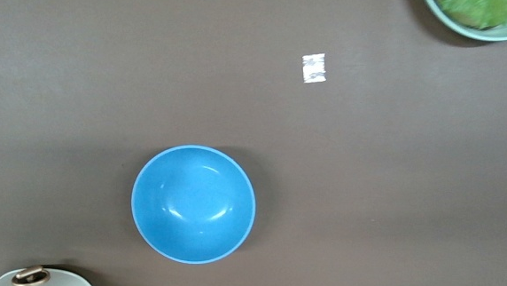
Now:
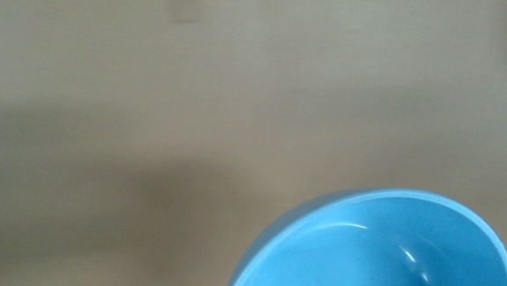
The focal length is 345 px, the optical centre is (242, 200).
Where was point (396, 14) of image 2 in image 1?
[480, 75]
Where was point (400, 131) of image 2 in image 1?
[480, 167]
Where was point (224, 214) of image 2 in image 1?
[327, 223]
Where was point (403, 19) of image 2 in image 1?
[486, 78]
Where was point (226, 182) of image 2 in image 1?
[331, 198]
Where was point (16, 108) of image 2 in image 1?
[195, 135]
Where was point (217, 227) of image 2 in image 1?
[320, 233]
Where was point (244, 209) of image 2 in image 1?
[342, 220]
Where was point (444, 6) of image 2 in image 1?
out of view
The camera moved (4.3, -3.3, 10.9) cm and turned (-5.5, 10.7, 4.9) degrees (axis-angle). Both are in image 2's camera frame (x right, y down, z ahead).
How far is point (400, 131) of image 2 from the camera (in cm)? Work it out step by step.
In image 1: (480, 167)
Lens distortion: small
With the camera's turn undone = (480, 167) rotated by (5.5, -10.7, -4.9) degrees = (393, 122)
Disparity in y = 122 - 131 = -9 px, too small to triangulate
Depth by eye ≈ 35.6 cm
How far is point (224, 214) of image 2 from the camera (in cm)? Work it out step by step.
In image 1: (327, 223)
Lens distortion: small
With the camera's turn undone = (327, 223) rotated by (5.5, -10.7, -4.9) degrees = (261, 185)
Disparity in x = 261 - 224 = 37 px
Pixels from centre = 261 - 242 = 19 px
Depth = (focal length · move right - pixels from centre · move ahead) / disparity = (345 · 4.3 - 19 · 10.9) / 37 = (1483.5 - 207.1) / 37 = 1276.4 / 37 = 34.5 cm
